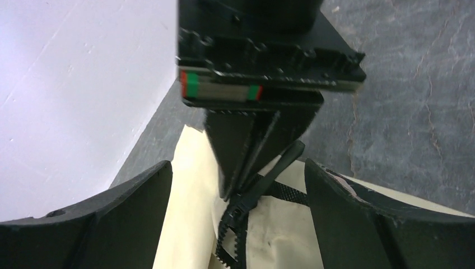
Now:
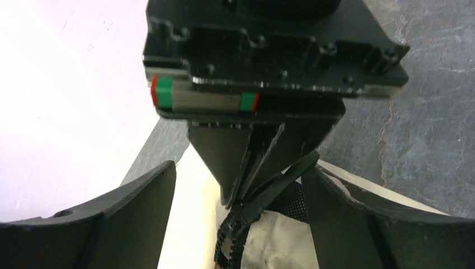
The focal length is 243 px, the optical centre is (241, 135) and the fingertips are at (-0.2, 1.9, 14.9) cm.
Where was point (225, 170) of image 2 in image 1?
[229, 158]
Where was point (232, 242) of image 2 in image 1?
[234, 231]
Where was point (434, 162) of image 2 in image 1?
[392, 153]
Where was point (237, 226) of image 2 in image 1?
[237, 214]
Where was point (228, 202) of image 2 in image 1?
[227, 194]
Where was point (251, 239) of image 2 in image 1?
[252, 223]
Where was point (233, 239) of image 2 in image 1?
[235, 226]
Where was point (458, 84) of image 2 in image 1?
[404, 90]
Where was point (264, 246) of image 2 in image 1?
[265, 230]
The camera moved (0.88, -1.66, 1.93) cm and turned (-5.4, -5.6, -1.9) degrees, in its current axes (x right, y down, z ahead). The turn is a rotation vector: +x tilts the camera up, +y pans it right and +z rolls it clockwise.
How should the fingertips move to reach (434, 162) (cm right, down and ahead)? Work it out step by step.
Match in image 1: (392, 153)
Lens distortion: small
Corrected for the turn = (392, 153) rotated by (5.4, 5.6, 1.9) degrees = (426, 136)
Disparity in y = 136 - 162 = -26 px
Pixels from centre = 136 - 135 = 1 px
Depth = (focal length · move down - pixels from centre · move ahead) / disparity = (243 · (-1.66) - 1 · 1.93) / (-26) = (-403.38 - 1.93) / (-26) = -405.31 / (-26) = 15.6 cm
Right of the camera ≈ 12.6 cm
Down from the camera ≈ 1.8 cm
Offset = (right, down, depth) - fingertips = (12.6, 1.8, 15.6) - (-0.2, 1.9, 14.9) = (12.8, -0.1, 0.7) cm
Between the fingers? no
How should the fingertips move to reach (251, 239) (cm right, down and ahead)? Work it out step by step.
Match in image 1: (252, 223)
Lens distortion: small
Corrected for the turn = (252, 223) rotated by (5.4, 5.6, 1.9) degrees = (273, 199)
Disparity in y = 199 - 239 = -40 px
Pixels from centre = 199 - 135 = 64 px
Depth = (focal length · move down - pixels from centre · move ahead) / disparity = (243 · (-1.66) - 64 · 1.93) / (-40) = (-403.38 - 123.52) / (-40) = -526.9 / (-40) = 13.2 cm
Right of the camera = (x - centre x) · depth / focal length = (251 - 241) · 13.2 / 243 = 0.5 cm
Down from the camera = (y - centre y) · depth / focal length = (239 - 135) · 13.2 / 243 = 5.6 cm
Offset = (right, down, depth) - fingertips = (0.5, 5.6, 13.2) - (-0.2, 1.9, 14.9) = (0.7, 3.7, -1.7) cm
Between the fingers? maybe
